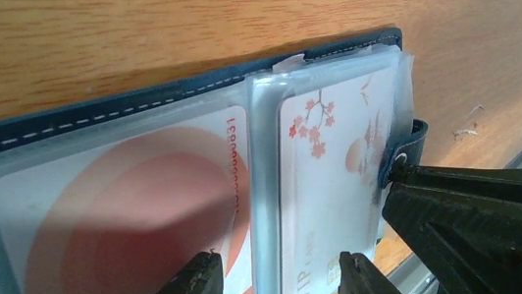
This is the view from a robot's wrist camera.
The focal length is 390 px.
Question: do i go right to grab the card holder at pixel (12, 152)? Return a boolean.
Answer: False

